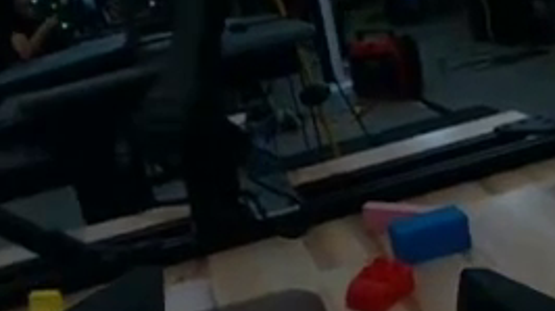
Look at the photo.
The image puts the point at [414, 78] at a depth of 4.085 metres.
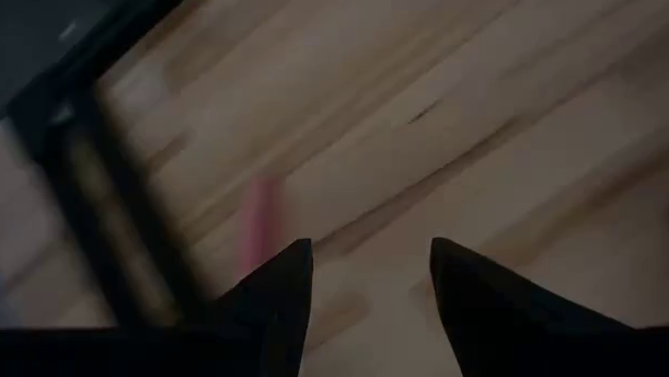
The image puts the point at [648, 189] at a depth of 0.204 metres.
